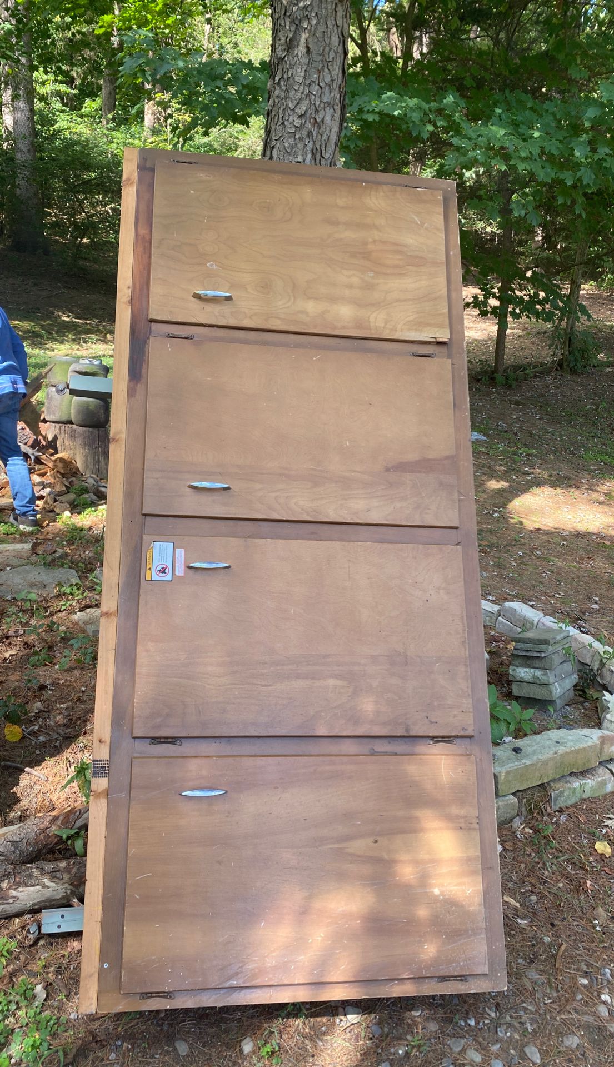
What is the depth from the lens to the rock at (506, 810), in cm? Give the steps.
Opposite edges: (506, 795), (506, 825)
True size parallel to the image plane ≈ 11.0 cm
Apparent size = 825 - 795 = 30 px
Focal length ≈ 740 px
Depth = focal length × true size / apparent size = 740 × 11.0 / 30 = 271.3 cm
